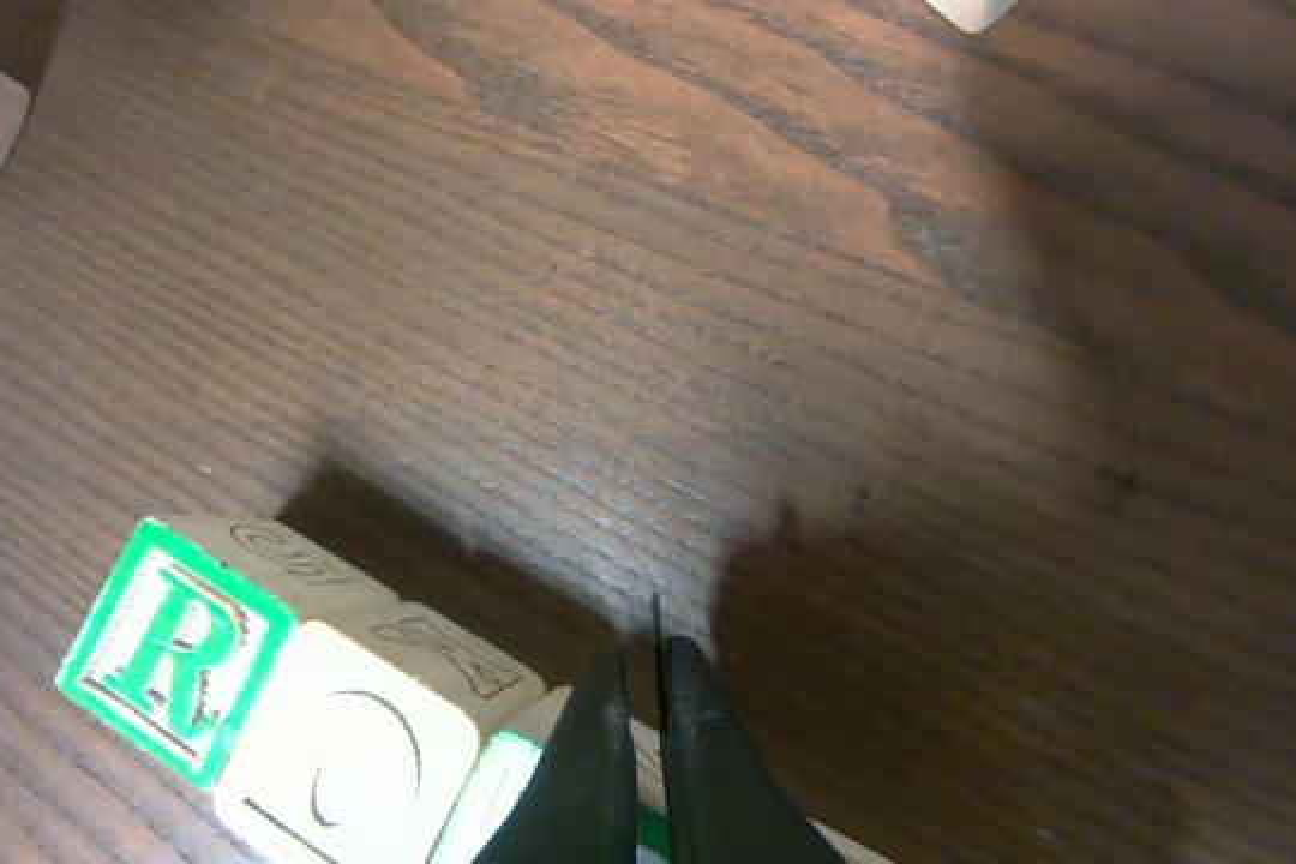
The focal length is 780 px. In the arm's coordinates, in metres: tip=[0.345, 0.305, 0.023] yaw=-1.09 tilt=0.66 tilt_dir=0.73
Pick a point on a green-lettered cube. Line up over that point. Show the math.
Green-lettered cube: at (219, 579)
Spot straight below the gripper: (662, 685)
Gap right in the image ≈ -0.057 m
Gap up in the image ≈ 0.016 m
Image right, in the arm's axes = (cos(yaw), sin(yaw)) = (cos(-1.09), sin(-1.09)) = (0.462, -0.887)
Image up, in the arm's axes = (-sin(yaw), cos(yaw)) = (0.887, 0.462)
Move = gap right × image right + gap up × image up = -0.057 × (0.462, -0.887) + 0.016 × (0.887, 0.462) = (-0.012, 0.058) m
Goal = tip + move = (0.345, 0.305) + (-0.012, 0.058) = (0.333, 0.363) m
Length of the move = √((-0.012)² + 0.058²) = 0.059 m
Lined up before moving (within 0.02 m)? 0.059 ≥ 0.02, so no
